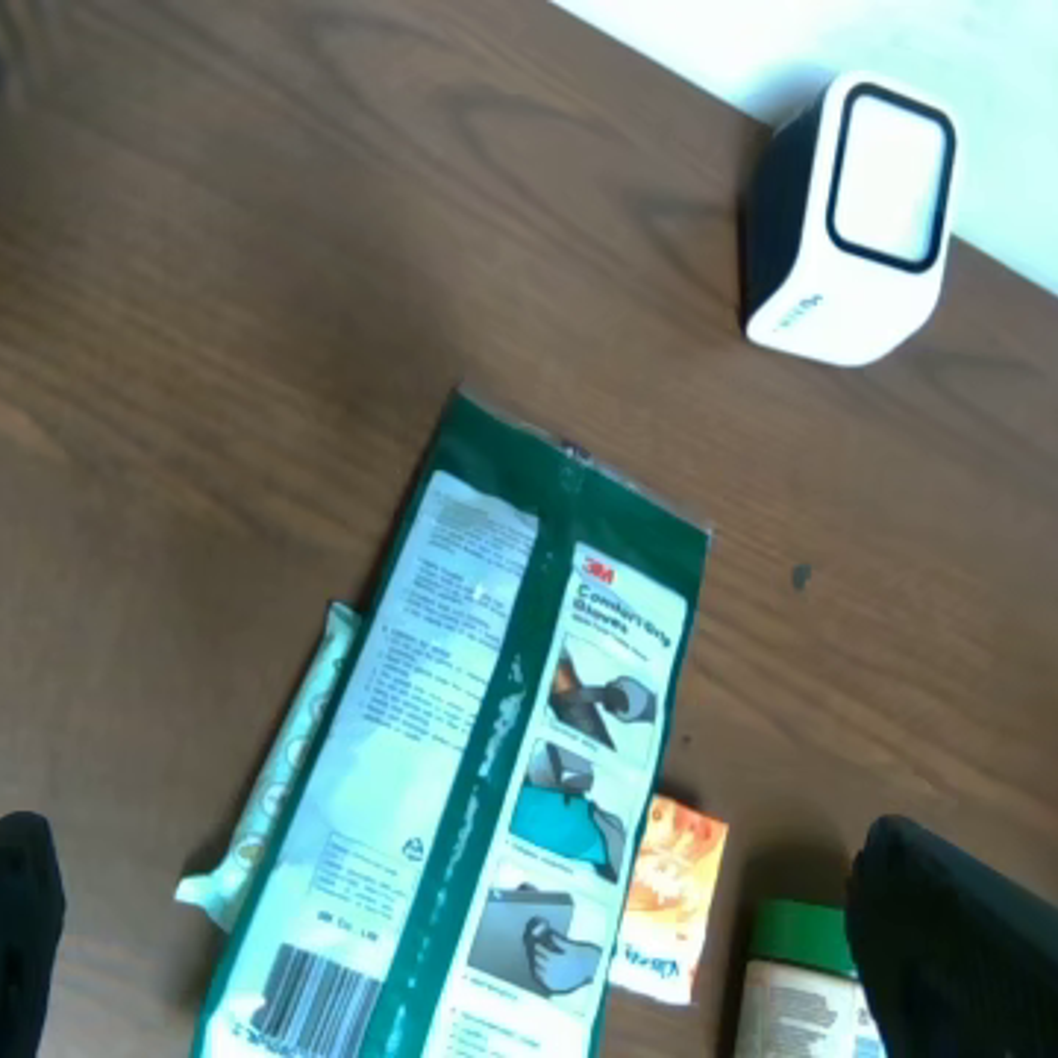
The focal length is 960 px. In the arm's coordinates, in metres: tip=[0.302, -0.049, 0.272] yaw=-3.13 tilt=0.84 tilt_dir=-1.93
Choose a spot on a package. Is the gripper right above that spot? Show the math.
Package: at (486, 777)
Going straight down, the gripper lands at: (149, 841)
Error right in the picture ≈ 0.115 m
Error up in the picture ≈ 0.024 m
Picture right, in the arm's axes = (cos(yaw), sin(yaw)) = (cos(-3.13), sin(-3.13)) = (-1.000, -0.012)
Picture up, in the arm's axes = (-sin(yaw), cos(yaw)) = (0.012, -1.000)
Move = error right × picture right + error up × picture up = 0.115 × (-1.000, -0.012) + 0.024 × (0.012, -1.000) = (-0.115, -0.025) m
Goal = tip + move = (0.302, -0.049) + (-0.115, -0.025) = (0.187, -0.074) m
Distance to move = √((-0.115)² + (-0.025)²) = 0.118 m
Lined up (within 0.02 m)? 0.118 ≥ 0.02, so no
